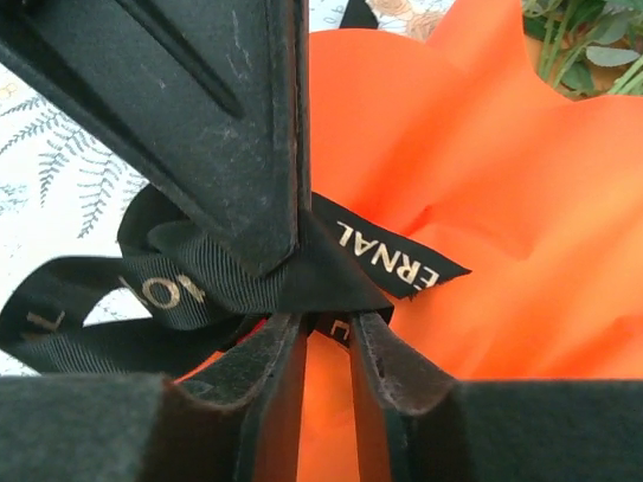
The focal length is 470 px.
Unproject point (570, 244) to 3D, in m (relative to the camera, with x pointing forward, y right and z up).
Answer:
(0.193, 0.105, -0.002)

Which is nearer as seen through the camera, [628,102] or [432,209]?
[432,209]

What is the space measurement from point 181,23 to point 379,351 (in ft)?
0.25

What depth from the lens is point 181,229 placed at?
0.14 metres

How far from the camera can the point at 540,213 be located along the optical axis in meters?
0.20

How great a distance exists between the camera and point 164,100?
9.6 cm

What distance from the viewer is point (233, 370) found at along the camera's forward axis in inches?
3.42

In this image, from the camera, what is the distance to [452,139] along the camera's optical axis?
0.24 metres

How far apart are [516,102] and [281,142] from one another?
0.20m

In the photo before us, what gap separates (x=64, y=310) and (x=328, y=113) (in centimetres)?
13.7

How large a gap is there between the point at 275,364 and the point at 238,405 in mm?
28

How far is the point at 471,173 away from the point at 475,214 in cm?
3.3

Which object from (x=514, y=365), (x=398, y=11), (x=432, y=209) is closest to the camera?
(x=514, y=365)

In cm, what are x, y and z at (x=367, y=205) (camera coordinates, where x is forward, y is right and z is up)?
(21.4, 2.1, 1.6)

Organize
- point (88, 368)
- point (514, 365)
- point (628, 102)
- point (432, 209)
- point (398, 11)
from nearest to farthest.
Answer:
point (88, 368) < point (514, 365) < point (432, 209) < point (628, 102) < point (398, 11)

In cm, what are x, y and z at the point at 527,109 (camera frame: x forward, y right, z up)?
(25.2, 11.3, 7.2)

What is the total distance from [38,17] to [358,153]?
143 millimetres

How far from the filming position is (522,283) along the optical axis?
7.33 inches

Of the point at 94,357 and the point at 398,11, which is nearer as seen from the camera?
the point at 94,357

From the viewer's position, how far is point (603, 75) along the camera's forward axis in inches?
11.69

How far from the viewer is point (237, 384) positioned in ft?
0.26

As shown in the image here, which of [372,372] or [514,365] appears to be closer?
[372,372]

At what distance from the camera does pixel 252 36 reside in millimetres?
91
